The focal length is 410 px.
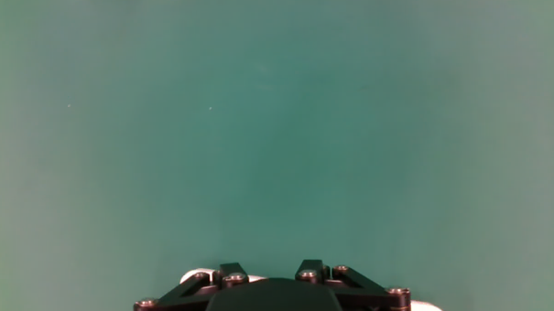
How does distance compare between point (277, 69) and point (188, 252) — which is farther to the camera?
point (277, 69)

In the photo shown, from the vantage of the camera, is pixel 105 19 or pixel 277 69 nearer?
pixel 277 69

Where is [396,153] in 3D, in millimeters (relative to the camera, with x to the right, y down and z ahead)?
(107, -2, 368)

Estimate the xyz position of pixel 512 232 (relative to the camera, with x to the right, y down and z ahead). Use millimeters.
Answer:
(196, 65, 346)

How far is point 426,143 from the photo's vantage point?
0.37 m

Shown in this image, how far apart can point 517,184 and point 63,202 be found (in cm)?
40.4

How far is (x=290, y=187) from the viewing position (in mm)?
369

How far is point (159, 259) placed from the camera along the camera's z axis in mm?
364

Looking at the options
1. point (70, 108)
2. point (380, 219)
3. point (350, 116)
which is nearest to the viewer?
point (380, 219)

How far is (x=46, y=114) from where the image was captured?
404 millimetres

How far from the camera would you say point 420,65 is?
1.264 ft

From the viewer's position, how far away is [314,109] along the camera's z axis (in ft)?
1.26

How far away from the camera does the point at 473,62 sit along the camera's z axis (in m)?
0.38

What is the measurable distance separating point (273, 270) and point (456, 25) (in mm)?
282

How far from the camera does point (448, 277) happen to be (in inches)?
13.46

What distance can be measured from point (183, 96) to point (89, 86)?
0.313 feet

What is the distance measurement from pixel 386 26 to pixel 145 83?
239 mm

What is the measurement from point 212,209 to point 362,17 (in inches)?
9.06

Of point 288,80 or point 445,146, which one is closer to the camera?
point 445,146

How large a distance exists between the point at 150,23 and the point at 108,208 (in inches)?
7.36

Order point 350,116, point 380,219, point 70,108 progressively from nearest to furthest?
point 380,219, point 350,116, point 70,108

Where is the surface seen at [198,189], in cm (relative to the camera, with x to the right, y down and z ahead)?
(-7.2, 3.1, 37.5)

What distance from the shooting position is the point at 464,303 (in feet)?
1.10
